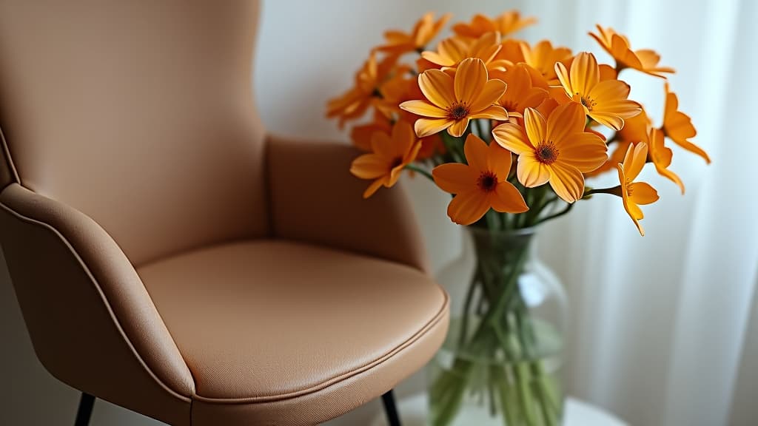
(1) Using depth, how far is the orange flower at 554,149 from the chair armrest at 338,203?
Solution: 1.6 feet.
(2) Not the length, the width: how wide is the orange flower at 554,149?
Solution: 0.5 feet.
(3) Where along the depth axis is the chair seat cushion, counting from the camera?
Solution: 5.2 feet.
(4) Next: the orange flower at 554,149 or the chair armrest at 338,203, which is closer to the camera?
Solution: The orange flower.
